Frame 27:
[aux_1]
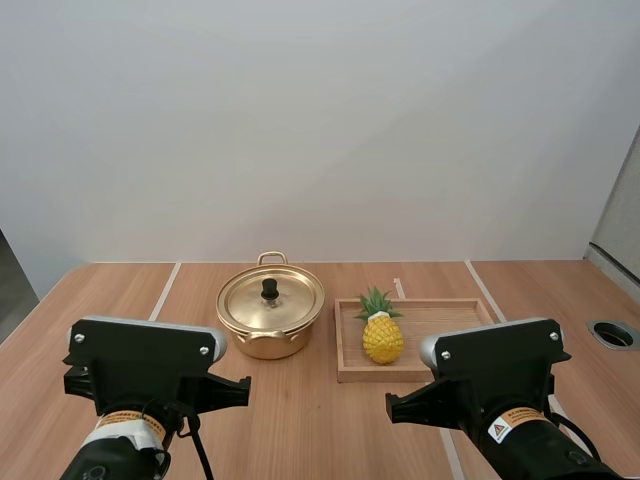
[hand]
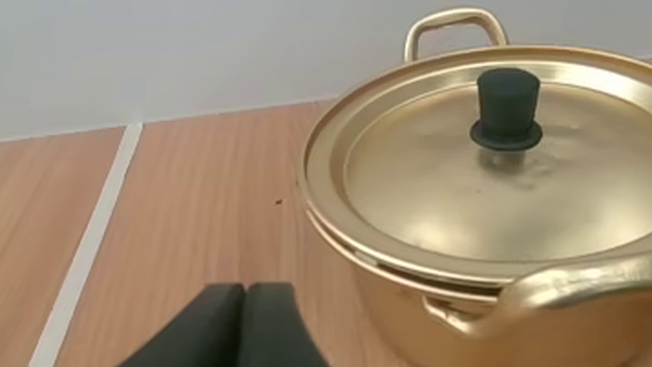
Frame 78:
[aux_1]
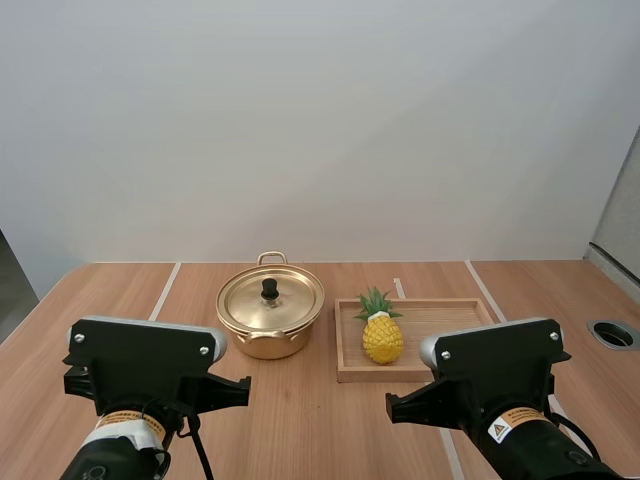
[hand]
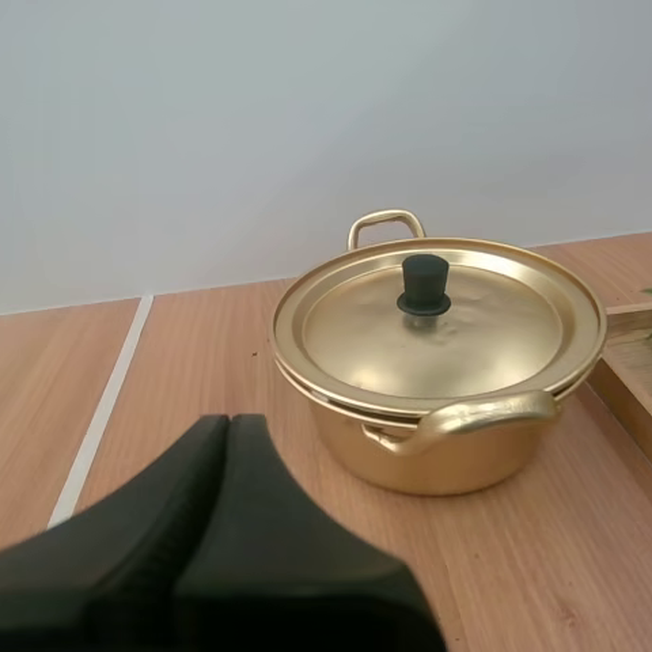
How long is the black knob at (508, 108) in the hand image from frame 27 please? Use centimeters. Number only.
3.3
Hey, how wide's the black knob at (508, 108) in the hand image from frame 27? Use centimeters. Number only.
2.1
